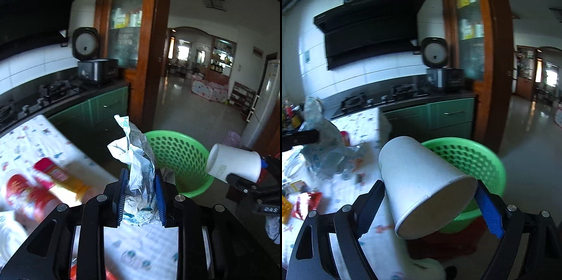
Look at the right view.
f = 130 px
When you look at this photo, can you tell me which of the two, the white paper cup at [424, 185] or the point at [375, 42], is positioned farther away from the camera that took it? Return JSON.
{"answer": "point at [375, 42]"}
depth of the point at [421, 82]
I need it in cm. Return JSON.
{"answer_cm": 129.8}
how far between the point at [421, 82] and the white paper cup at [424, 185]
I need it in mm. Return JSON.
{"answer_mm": 1375}
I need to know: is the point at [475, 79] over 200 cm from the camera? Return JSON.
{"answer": false}
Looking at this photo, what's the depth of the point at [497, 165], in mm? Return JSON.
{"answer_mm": 307}
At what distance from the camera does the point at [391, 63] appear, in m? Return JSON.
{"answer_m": 1.124}
